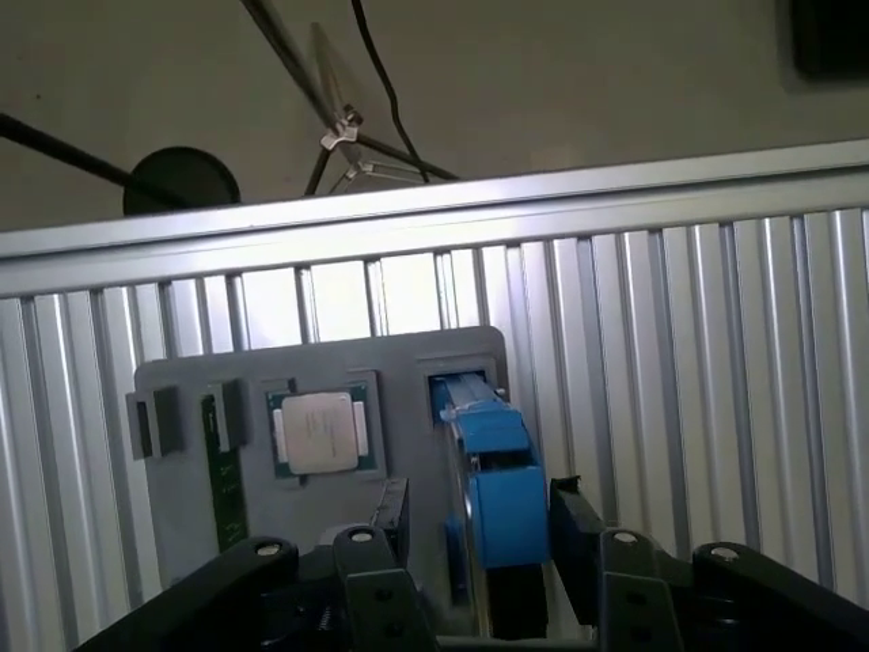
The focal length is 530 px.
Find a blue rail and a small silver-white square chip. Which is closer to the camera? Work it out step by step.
Blue rail: at (496, 474), depth: about 14.0 cm
Small silver-white square chip: at (315, 432), depth: about 27.9 cm
Comparison: 14.0 < 27.9
Closer: blue rail
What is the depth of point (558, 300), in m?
0.298
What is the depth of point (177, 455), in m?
0.294
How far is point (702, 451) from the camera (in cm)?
29.9
